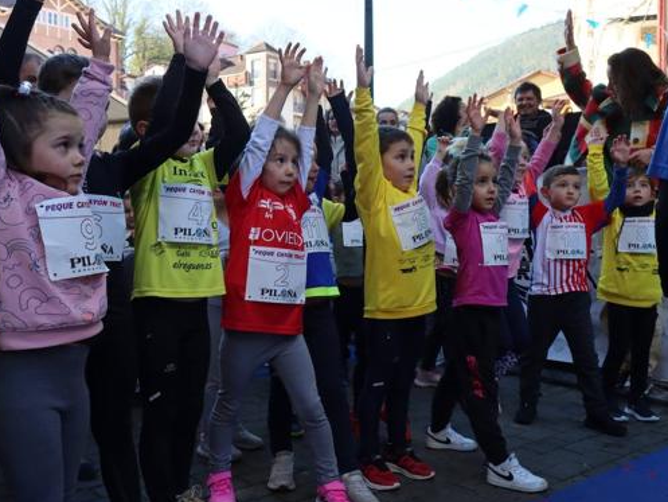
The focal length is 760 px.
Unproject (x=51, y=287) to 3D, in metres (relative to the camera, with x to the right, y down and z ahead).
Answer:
(-0.84, 0.11, 2.23)

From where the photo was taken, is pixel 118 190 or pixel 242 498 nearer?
pixel 118 190

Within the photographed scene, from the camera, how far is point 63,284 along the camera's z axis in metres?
2.27

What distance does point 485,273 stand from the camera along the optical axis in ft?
13.2

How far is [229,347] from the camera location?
3.44 meters

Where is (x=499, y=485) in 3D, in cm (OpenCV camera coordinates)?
(84, 119, 390)

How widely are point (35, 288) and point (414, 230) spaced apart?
7.01ft

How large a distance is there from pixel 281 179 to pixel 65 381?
1498 millimetres

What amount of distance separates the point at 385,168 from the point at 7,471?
2.46 meters

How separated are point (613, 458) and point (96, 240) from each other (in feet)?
10.9

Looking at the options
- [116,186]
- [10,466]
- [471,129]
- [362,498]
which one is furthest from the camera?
[471,129]

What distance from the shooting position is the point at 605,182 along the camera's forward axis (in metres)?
5.26

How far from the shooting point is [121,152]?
9.84ft

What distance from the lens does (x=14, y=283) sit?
2.19 meters

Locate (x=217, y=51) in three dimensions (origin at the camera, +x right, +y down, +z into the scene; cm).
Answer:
(-46, -79, 296)

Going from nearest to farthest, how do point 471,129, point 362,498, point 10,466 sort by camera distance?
point 10,466
point 362,498
point 471,129

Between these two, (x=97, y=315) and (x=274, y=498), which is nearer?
(x=97, y=315)

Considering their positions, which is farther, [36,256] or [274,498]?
[274,498]

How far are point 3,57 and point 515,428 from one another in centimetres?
387

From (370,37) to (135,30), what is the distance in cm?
3548

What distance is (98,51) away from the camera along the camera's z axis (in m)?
2.72

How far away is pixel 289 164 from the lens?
3493 mm

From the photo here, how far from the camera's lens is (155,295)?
2.97m
